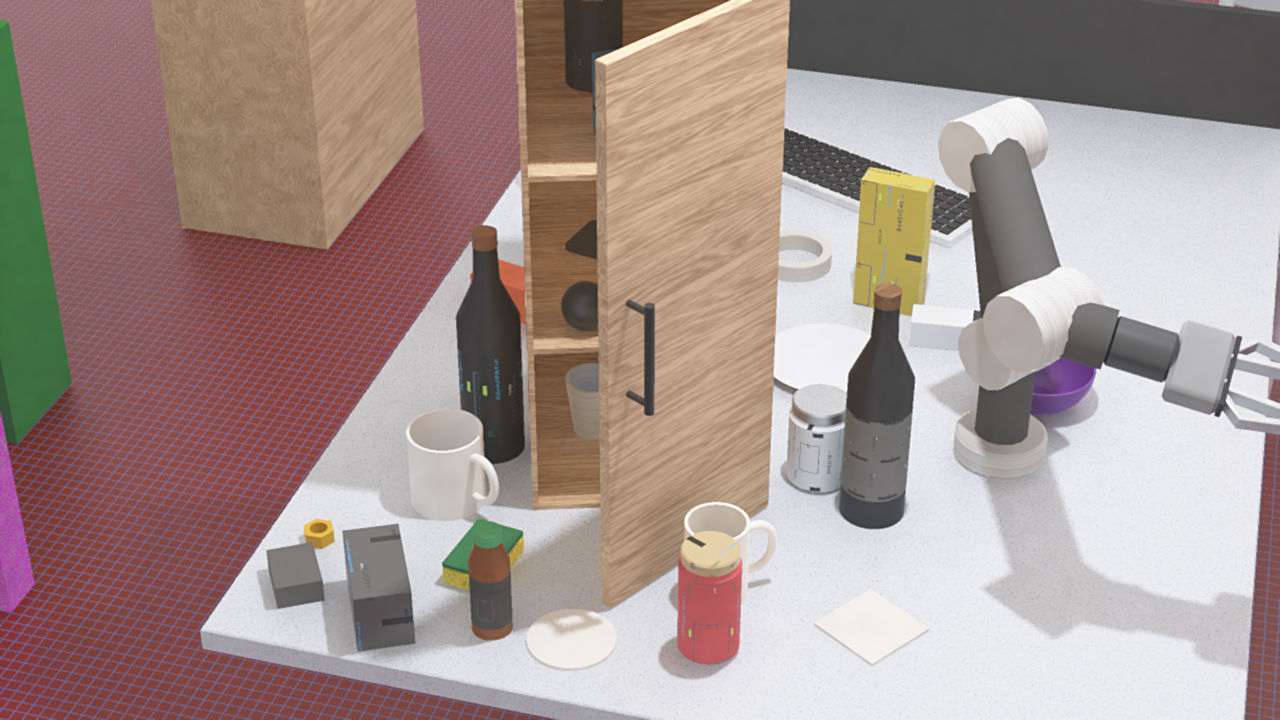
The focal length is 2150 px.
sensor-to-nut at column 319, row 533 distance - 8.0 ft
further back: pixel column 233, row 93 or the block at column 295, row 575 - pixel column 233, row 93
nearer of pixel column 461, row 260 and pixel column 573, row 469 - pixel column 573, row 469
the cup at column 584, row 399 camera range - 8.5 ft
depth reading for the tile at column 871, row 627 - 7.7 ft
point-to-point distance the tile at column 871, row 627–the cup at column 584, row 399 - 1.5 ft
